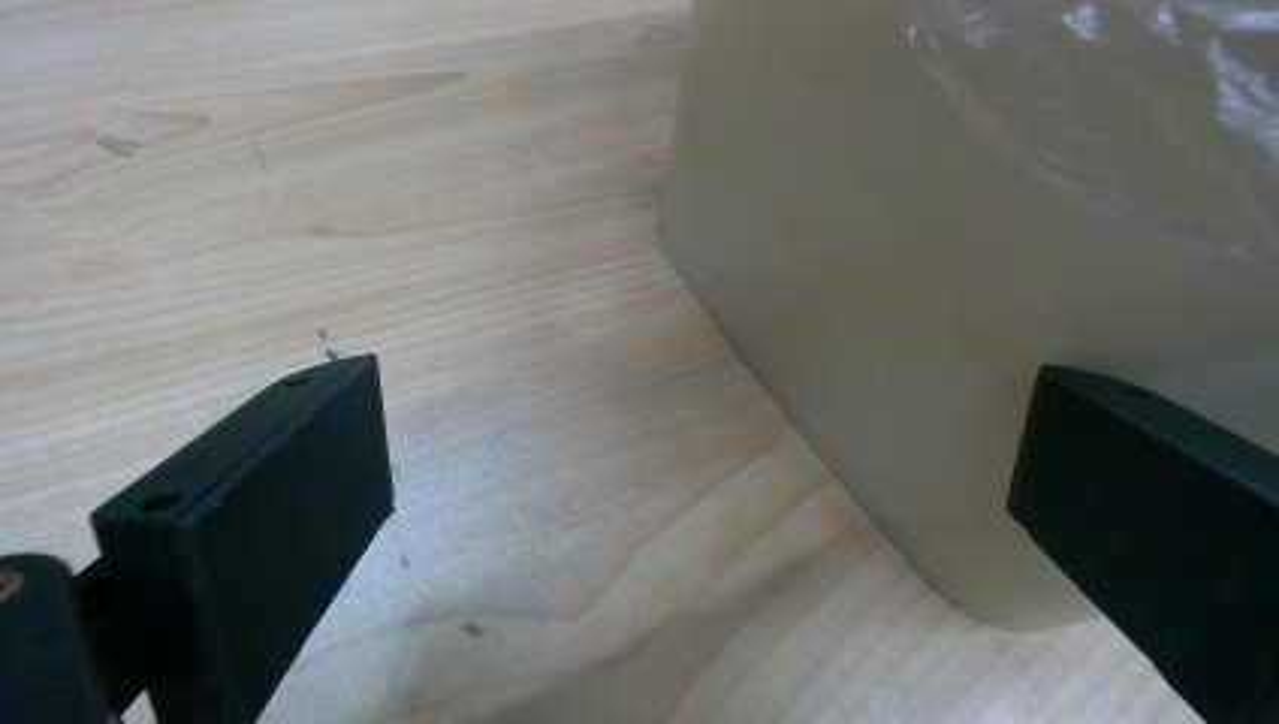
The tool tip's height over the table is 0.030 m.
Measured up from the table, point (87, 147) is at 0.000 m.
